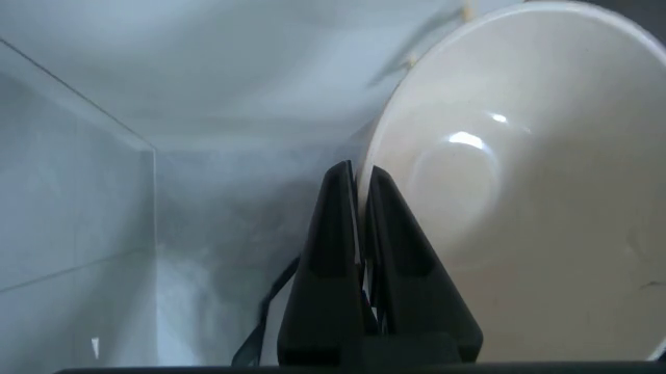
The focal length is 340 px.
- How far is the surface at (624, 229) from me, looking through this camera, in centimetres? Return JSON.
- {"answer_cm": 12.5}
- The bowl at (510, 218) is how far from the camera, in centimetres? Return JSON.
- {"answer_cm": 15.3}
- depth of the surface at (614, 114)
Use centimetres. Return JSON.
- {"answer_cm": 12.2}
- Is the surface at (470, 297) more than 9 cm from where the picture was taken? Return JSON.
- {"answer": true}
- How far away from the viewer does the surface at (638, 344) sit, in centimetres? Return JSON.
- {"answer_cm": 11.0}
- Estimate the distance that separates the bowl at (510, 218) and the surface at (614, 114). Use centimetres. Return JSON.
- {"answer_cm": 5.6}
